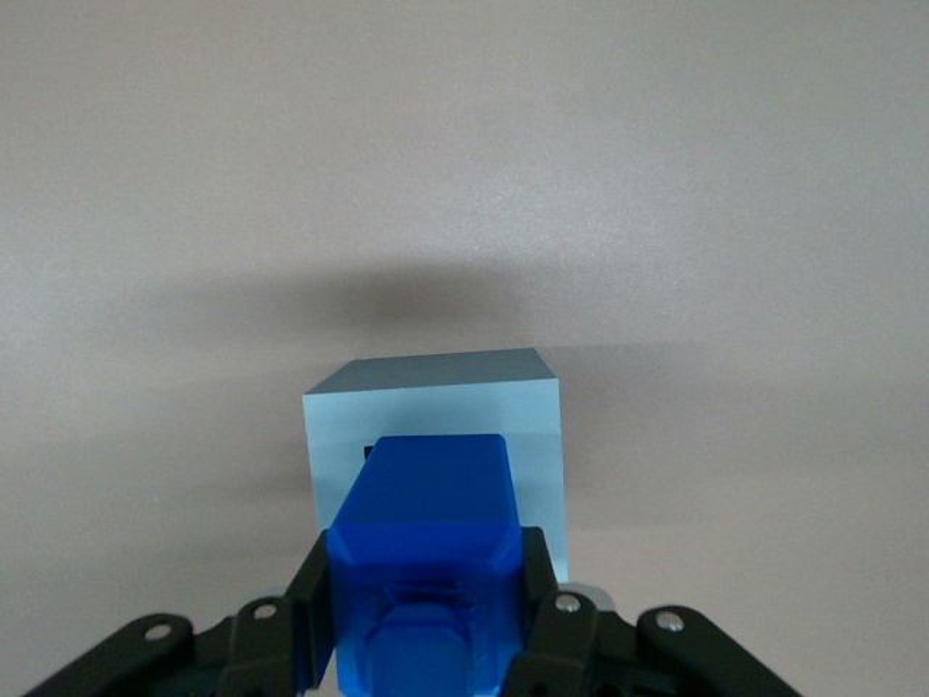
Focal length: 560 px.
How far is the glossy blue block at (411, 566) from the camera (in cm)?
12.7
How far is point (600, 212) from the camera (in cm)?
26.4
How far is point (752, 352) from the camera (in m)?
0.270
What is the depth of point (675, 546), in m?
0.282
